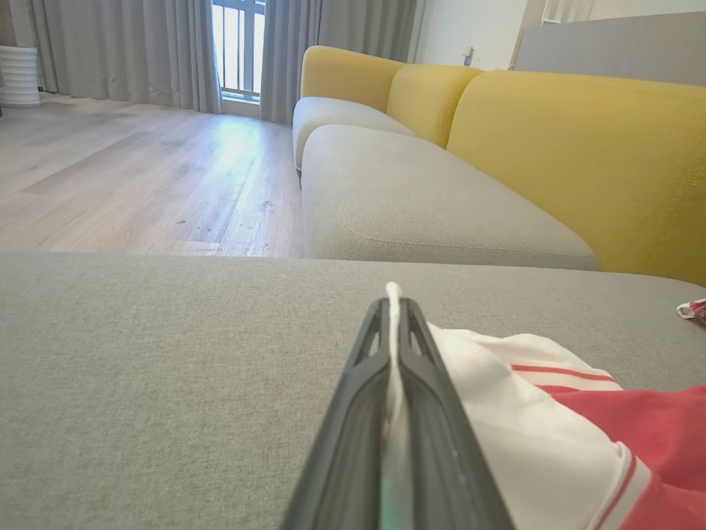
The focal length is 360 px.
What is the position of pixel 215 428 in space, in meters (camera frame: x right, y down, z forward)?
(-0.074, 0.089, 0.199)

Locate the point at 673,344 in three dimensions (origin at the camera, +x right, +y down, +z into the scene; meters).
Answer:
(0.324, 0.081, 0.322)

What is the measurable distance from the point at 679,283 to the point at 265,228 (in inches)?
47.64

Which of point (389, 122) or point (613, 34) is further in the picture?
point (389, 122)

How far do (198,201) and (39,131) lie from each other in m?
1.27

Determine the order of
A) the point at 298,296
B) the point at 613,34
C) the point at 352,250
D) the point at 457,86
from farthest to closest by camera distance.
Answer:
the point at 457,86 > the point at 613,34 > the point at 352,250 > the point at 298,296

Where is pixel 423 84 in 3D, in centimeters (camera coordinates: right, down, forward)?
(37.4, -95.1, 188.9)

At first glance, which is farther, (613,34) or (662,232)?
(613,34)

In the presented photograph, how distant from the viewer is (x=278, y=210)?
1548 mm

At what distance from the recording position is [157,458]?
182 mm

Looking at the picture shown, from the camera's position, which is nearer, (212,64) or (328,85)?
(328,85)

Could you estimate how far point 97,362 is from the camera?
0.23 meters

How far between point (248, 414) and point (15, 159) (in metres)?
2.03

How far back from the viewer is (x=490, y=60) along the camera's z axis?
6.036 feet

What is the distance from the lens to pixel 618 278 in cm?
46.7

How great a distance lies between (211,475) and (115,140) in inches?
93.75

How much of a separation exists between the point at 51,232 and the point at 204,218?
430 mm

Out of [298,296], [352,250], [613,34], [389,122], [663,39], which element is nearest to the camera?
[298,296]

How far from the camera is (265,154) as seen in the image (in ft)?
7.57

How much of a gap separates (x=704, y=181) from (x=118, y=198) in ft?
5.62

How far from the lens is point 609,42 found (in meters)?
1.11

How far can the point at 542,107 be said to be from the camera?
38.20 inches

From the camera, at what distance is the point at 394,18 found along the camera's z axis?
123.90 inches
